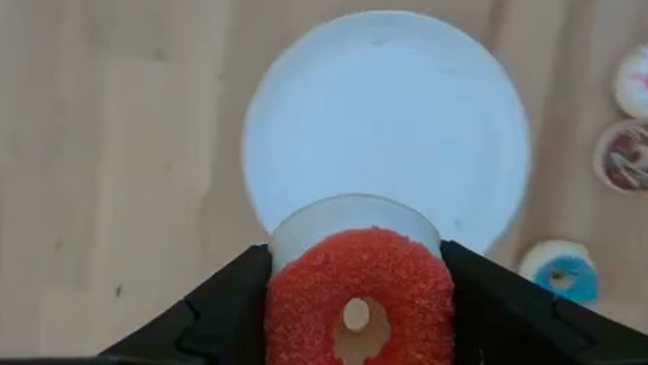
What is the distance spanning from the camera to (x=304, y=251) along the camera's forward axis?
8.9cm

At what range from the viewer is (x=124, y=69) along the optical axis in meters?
0.35

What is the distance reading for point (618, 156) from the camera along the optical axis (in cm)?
31.0

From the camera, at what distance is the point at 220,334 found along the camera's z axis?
0.07 m

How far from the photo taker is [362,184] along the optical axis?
0.34m

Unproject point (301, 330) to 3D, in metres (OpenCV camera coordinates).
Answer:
(-0.004, 0.027, 0.086)

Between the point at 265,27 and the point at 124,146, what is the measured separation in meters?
0.15

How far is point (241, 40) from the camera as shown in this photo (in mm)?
343

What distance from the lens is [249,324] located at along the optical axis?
0.08 m

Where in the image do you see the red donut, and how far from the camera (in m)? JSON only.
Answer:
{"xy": [361, 322], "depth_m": 0.093}

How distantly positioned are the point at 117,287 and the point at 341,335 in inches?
13.43

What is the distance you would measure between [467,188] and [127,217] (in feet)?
0.87

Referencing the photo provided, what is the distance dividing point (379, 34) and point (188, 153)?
0.555 feet

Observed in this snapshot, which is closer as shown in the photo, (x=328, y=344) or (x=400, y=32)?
(x=328, y=344)

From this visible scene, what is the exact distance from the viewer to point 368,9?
0.33 m

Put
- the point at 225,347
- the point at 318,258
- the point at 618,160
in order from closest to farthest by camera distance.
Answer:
1. the point at 225,347
2. the point at 318,258
3. the point at 618,160

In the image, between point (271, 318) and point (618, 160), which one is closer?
point (271, 318)

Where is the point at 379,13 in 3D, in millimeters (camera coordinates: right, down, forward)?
(38, -116, 317)
